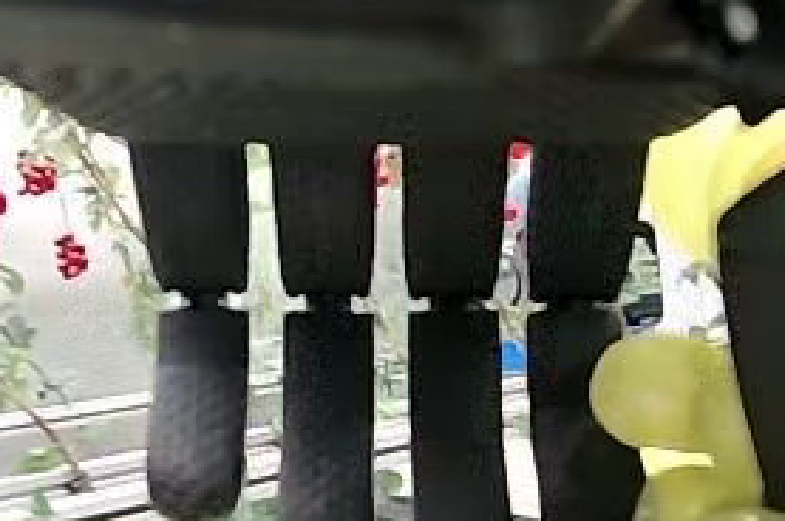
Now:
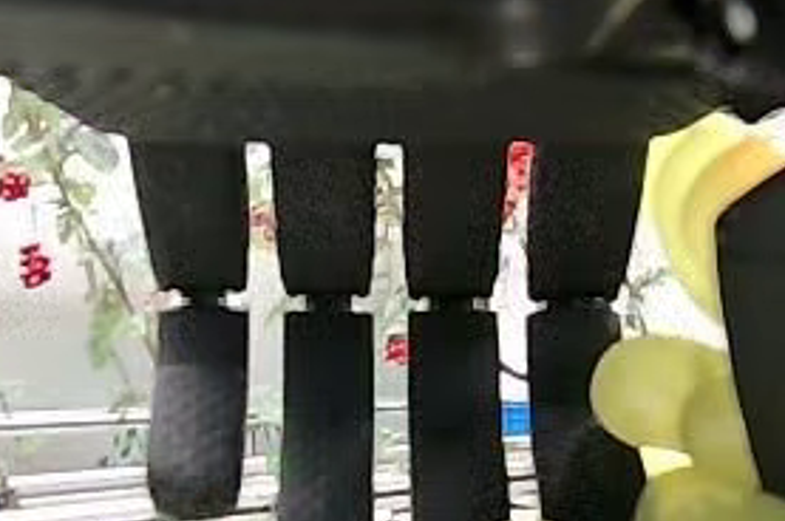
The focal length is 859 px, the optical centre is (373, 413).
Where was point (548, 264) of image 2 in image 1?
on the gripper
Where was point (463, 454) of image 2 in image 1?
moved
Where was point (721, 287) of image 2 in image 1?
on the gripper
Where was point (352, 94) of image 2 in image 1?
on the gripper
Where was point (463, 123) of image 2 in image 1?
on the gripper
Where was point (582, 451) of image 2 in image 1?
on the gripper
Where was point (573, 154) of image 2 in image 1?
on the gripper
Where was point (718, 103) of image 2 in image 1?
on the gripper
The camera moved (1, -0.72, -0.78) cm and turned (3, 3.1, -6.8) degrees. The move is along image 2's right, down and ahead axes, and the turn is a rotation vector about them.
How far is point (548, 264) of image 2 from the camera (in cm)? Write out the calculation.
In image 1: it moves with the camera, so can't triangulate
Estimated depth: about 13.3 cm
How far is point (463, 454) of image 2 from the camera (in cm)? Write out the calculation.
In image 1: it moved, so can't triangulate
Estimated depth: about 14.1 cm
